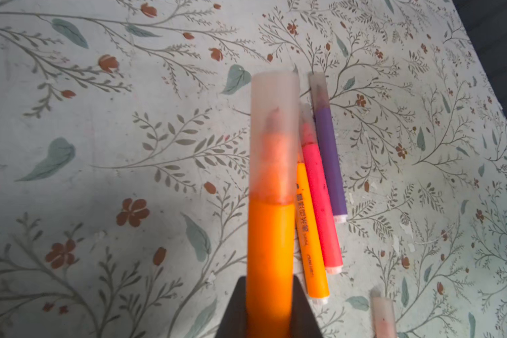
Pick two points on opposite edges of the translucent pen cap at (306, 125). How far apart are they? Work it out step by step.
Actual span ≈ 3.6 cm
Endpoints: (303, 103), (309, 144)
Span in the image = √((309 − 303)² + (144 − 103)²) = 41 px
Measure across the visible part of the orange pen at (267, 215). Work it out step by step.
Actual span ≈ 1.4 cm
Endpoints: (248, 215), (294, 217)
Span in the image = √((294 − 248)² + (217 − 215)²) = 46 px
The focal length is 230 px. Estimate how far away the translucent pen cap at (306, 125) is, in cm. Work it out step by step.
Distance = focal length × actual span / span in the image = 230 × 3.6 / 41 = 20.2 cm
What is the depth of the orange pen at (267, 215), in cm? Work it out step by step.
Distance = focal length × actual span / span in the image = 230 × 1.4 / 46 = 7.0 cm
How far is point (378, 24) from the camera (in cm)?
31.9
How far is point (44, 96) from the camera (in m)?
0.13
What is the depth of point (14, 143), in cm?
11.9
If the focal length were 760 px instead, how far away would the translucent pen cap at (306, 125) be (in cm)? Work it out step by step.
Distance = focal length × actual span / span in the image = 760 × 3.6 / 41 = 66.7 cm
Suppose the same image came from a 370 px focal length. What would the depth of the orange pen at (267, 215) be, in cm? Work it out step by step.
Distance = focal length × actual span / span in the image = 370 × 1.4 / 46 = 11.3 cm
